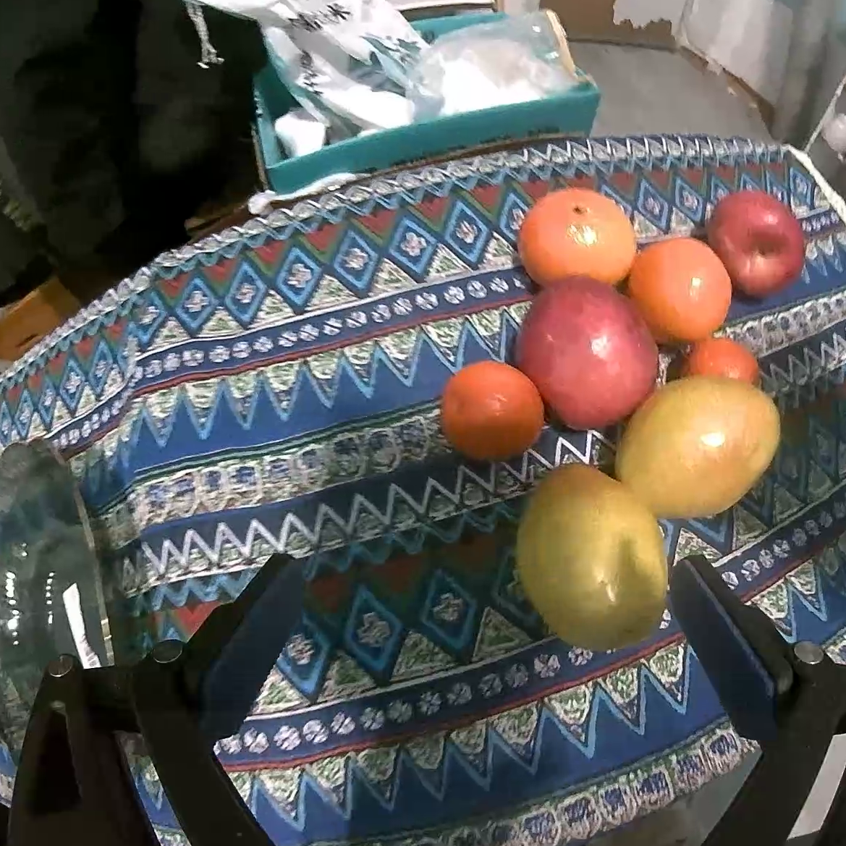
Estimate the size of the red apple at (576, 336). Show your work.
Real size ≈ 6.8 cm
Edges: (541, 291), (633, 410)
Size in pixels = sqrt((633 - 541)^2 + (410 - 291)^2) = 150 px
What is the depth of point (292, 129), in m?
0.374
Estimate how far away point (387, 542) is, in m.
0.203
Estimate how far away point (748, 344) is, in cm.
25.4
